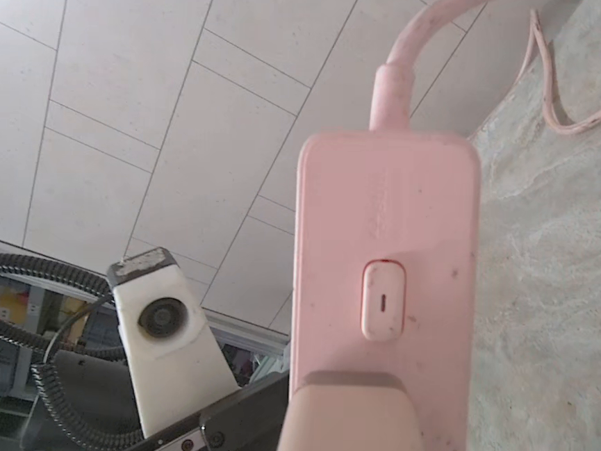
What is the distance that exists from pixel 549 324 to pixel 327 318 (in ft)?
0.931

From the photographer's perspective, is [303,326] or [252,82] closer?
[303,326]

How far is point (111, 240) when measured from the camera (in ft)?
2.289

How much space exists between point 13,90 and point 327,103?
35.8 cm

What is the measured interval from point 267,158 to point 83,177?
0.791 feet

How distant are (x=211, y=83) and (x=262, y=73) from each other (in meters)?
0.061

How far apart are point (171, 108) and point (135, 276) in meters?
0.346

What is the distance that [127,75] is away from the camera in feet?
1.818

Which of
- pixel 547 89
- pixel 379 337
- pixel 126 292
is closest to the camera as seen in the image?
pixel 379 337

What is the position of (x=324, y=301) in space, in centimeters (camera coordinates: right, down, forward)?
(0.6, 1.6, 10.6)

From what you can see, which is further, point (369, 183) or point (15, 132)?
point (15, 132)

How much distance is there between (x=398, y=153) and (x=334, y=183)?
16mm

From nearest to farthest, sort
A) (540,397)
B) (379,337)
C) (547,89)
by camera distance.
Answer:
(379,337), (540,397), (547,89)

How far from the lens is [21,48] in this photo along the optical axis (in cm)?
54.3

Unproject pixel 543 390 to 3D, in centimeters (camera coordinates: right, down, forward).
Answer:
(17.2, 10.9, 31.1)

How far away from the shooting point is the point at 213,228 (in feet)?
2.230

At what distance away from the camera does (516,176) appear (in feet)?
1.345

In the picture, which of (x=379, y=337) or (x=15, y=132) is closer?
(x=379, y=337)

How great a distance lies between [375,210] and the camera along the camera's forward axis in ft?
0.346

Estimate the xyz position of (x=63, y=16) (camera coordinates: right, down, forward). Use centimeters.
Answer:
(-24.4, -20.3, 52.1)

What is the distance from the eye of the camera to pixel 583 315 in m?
0.301

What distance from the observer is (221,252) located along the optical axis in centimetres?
70.5

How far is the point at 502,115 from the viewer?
17.98 inches
